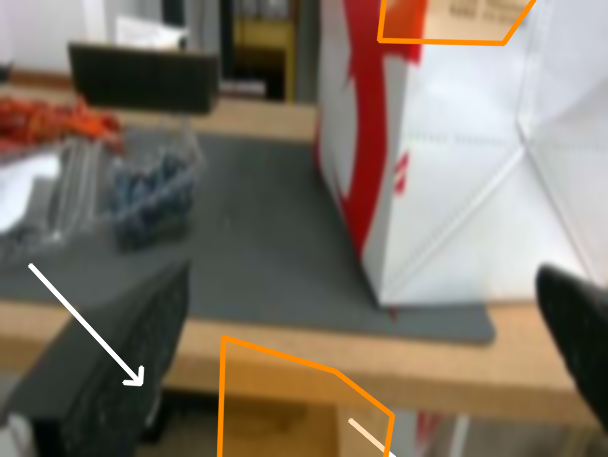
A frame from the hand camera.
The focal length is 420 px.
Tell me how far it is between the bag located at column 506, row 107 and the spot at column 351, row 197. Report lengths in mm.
~127 millimetres
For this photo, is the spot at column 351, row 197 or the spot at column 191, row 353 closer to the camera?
the spot at column 191, row 353
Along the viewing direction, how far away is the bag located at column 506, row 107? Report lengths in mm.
~274 millimetres
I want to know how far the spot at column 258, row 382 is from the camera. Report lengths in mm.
~264 millimetres
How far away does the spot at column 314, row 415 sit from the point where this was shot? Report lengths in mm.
~1292 millimetres
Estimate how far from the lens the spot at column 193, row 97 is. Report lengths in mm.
~739 millimetres
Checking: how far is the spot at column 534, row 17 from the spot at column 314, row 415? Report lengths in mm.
~1171 millimetres
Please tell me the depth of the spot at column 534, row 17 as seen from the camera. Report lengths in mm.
~261 millimetres
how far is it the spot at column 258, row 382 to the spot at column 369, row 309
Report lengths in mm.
~92 millimetres
